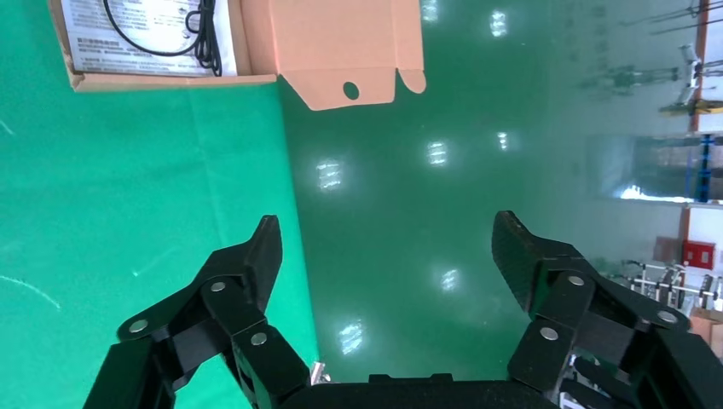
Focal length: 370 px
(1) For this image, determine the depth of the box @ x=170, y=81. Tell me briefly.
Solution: The camera is separated from the box @ x=170, y=81 by 353 mm.
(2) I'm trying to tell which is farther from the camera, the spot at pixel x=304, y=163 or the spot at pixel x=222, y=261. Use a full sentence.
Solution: Comparing the spot at pixel x=222, y=261 and the spot at pixel x=304, y=163, the more distant object is the spot at pixel x=304, y=163.
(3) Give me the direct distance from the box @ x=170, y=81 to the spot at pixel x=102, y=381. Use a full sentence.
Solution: Measured in 3D, the distance from the box @ x=170, y=81 to the spot at pixel x=102, y=381 is 344 mm.
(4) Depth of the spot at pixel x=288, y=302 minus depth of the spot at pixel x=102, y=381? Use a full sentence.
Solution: Relative to the spot at pixel x=102, y=381, the spot at pixel x=288, y=302 is further back by 426 mm.
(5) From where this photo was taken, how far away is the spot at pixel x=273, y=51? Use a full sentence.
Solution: The z-distance from the camera to the spot at pixel x=273, y=51 is 412 mm.
